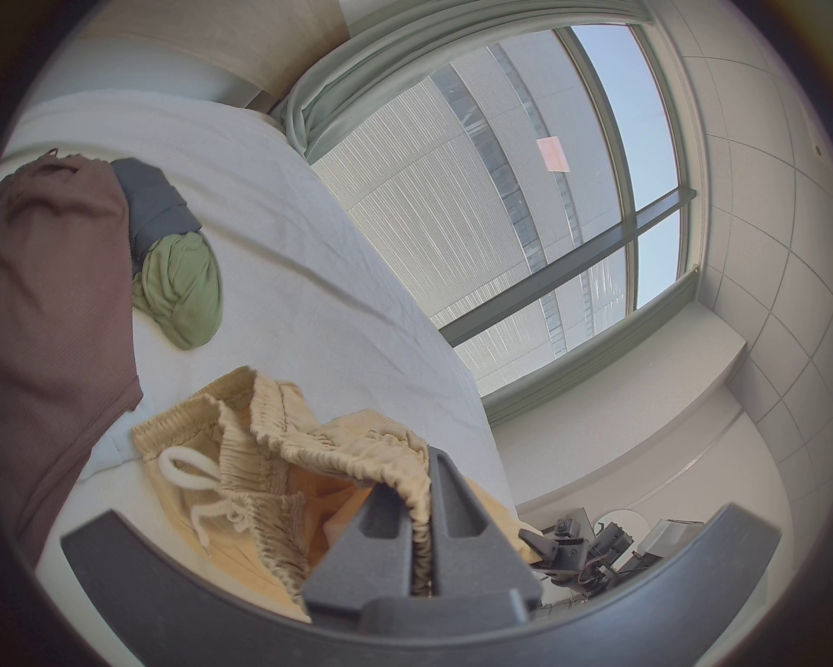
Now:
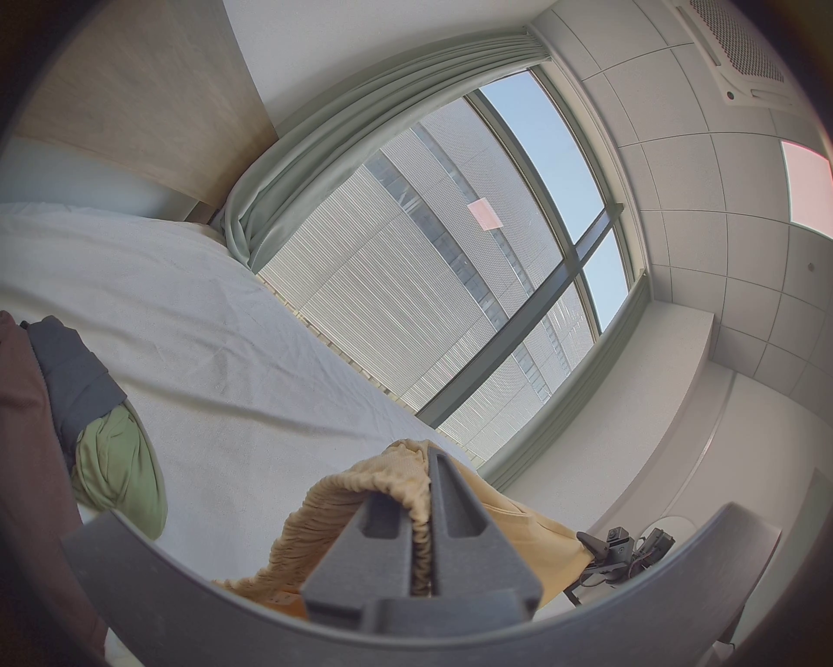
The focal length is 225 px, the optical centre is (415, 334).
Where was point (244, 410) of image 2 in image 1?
[298, 267]
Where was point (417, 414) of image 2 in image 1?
[439, 330]
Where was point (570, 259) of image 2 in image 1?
[628, 223]
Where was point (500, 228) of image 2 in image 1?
[565, 173]
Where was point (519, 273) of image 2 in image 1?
[573, 227]
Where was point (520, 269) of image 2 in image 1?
[576, 222]
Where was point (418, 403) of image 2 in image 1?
[439, 324]
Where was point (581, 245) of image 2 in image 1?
[643, 214]
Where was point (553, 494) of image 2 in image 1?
[540, 444]
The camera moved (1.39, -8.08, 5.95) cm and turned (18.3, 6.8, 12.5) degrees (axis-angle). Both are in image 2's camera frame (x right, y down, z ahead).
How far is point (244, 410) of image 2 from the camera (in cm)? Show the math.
In image 1: (298, 267)
Lens distortion: too large to triangulate
Depth by eye ≈ 33.2 cm
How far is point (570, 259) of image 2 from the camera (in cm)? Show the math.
In image 1: (628, 223)
Lens distortion: too large to triangulate
Depth by eye ≈ 152.0 cm
